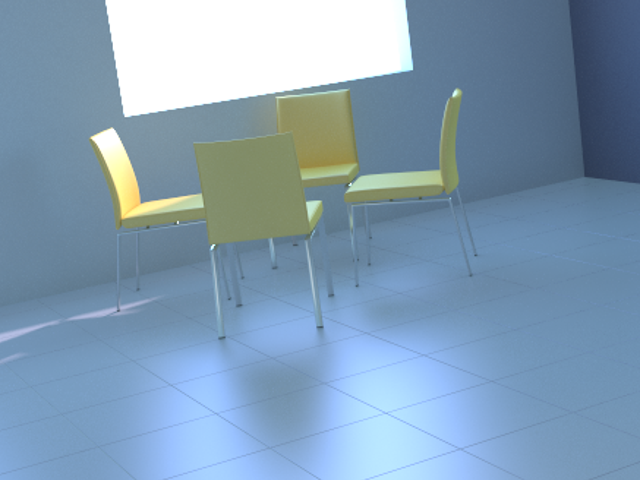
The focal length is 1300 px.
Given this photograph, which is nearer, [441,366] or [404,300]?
[441,366]

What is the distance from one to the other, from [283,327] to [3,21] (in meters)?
1.90

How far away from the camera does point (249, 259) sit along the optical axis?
5.92 meters

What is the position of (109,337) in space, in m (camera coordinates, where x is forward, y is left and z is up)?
(4.85, 0.78, -0.36)

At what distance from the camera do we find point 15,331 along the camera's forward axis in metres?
5.15

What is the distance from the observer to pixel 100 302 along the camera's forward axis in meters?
5.46

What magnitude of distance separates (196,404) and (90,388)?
0.49 metres

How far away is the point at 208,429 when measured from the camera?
3.66 metres

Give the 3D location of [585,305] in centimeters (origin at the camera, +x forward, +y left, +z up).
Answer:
(440, -91, -22)

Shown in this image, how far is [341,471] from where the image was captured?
3.20 meters

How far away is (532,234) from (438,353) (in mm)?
1694

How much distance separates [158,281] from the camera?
571 cm

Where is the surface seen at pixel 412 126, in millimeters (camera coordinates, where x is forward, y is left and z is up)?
(6408, -457, 561)

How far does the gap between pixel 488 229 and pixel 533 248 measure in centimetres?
53

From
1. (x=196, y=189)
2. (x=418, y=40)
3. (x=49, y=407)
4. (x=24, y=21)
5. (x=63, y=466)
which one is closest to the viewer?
(x=63, y=466)

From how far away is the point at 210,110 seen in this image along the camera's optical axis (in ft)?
19.5

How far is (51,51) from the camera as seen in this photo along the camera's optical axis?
5.60 meters

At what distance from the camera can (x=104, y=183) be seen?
5766mm

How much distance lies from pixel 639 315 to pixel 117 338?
6.20 ft

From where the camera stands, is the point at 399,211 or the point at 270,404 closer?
the point at 270,404

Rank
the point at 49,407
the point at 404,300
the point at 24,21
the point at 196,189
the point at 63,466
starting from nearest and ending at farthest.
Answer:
1. the point at 63,466
2. the point at 49,407
3. the point at 404,300
4. the point at 24,21
5. the point at 196,189

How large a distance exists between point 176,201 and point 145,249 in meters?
0.55

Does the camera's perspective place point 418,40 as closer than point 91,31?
No
